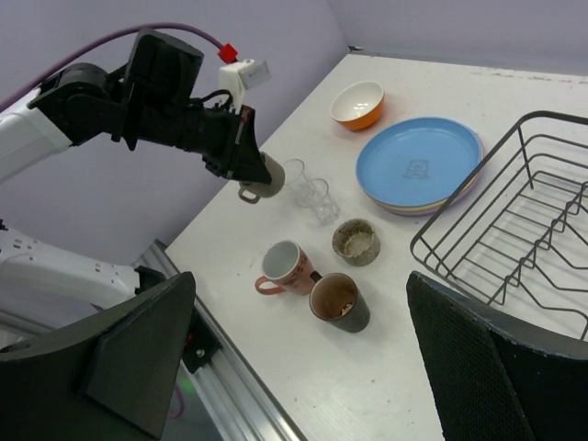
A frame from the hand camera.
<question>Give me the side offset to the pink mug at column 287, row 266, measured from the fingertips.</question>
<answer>2.1cm to the left</answer>
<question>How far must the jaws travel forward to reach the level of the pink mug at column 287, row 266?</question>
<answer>22.9cm</answer>
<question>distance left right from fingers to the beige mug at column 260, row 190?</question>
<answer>6.2cm to the left</answer>
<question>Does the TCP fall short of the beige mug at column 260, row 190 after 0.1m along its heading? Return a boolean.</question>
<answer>True</answer>
